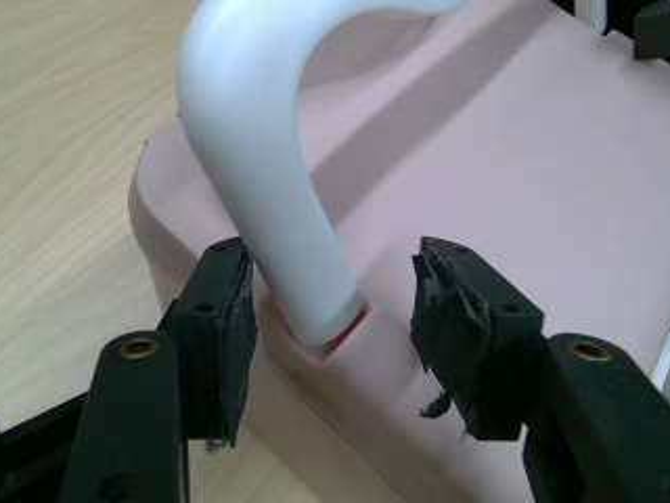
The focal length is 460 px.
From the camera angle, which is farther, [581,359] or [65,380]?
[65,380]

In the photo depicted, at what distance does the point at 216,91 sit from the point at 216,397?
0.052m

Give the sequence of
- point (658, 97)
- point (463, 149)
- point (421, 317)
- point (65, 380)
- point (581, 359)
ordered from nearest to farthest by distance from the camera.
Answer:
point (581, 359), point (421, 317), point (463, 149), point (658, 97), point (65, 380)

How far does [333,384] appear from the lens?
0.376 feet

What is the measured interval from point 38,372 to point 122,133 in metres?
0.167

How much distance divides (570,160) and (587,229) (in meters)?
0.028

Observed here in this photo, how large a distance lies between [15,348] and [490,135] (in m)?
0.246

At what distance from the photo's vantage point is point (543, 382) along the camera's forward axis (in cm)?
7.2

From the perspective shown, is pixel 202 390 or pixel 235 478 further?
pixel 235 478

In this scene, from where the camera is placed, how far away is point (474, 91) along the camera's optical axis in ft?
0.559

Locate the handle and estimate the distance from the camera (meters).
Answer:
(273, 179), 0.086 meters

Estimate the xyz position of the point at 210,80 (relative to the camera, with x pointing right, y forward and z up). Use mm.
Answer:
(-22, 78, 30)

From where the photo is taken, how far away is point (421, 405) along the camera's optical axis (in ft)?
0.340

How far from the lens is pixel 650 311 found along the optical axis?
0.141m

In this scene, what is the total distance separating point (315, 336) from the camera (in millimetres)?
111

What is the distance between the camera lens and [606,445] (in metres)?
0.055

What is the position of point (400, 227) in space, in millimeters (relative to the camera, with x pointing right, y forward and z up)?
(19, 135, 7)

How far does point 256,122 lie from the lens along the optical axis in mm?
83
